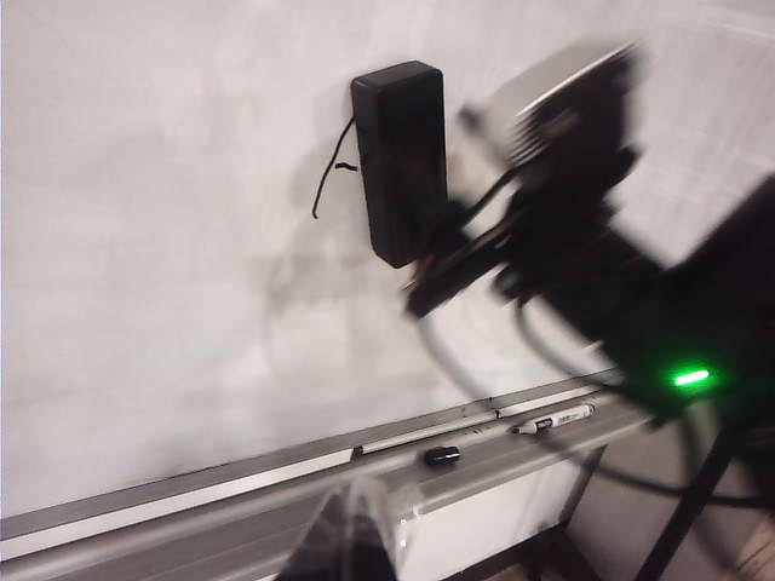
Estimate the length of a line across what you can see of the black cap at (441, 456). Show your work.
Actual size ~ 4.0 cm
Edges: (421, 461), (459, 452)
Size in pixels = sqrt((459 - 421)**2 + (461 - 452)**2) = 39 px
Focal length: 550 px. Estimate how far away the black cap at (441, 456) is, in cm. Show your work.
Distance from the camera = focal length * actual size / size in pixels = 550 * 4.0 / 39 = 56.4 cm
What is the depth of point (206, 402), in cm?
38.4
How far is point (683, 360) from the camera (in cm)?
24.8
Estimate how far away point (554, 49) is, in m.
0.389
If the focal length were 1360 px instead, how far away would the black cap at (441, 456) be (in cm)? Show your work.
Distance from the camera = focal length * actual size / size in pixels = 1360 * 4.0 / 39 = 139.5 cm
